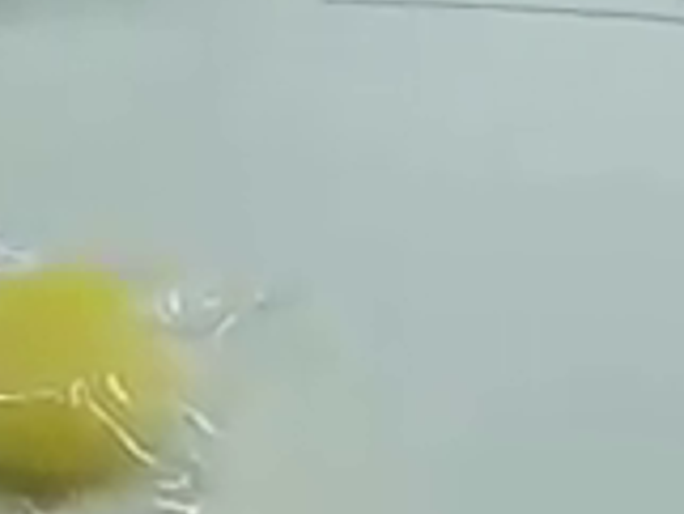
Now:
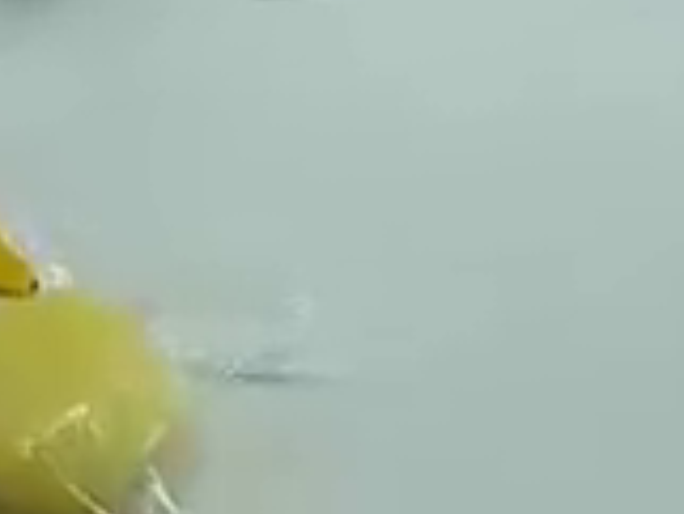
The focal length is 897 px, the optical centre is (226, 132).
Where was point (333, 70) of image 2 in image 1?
[386, 89]
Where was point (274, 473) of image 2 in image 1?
[280, 506]
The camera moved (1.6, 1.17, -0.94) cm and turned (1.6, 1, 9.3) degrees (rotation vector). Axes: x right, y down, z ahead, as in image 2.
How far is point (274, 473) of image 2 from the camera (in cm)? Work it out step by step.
Same point in image 1: (280, 506)
Lens distortion: too large to triangulate
Depth ≈ 25.8 cm
